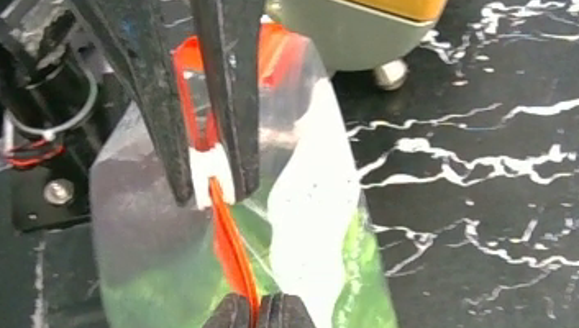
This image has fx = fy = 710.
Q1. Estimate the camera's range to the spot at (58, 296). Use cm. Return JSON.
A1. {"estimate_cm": 45.3}

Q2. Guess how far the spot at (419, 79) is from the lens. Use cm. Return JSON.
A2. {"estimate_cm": 51.9}

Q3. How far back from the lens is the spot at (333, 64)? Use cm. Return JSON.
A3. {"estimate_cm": 49.2}

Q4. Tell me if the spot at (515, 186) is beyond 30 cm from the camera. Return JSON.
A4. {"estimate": true}

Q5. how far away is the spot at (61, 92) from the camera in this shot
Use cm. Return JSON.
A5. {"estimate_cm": 47.8}

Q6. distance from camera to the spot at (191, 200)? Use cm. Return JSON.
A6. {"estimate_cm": 18.0}

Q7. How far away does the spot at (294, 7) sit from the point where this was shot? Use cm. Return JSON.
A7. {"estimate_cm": 46.1}

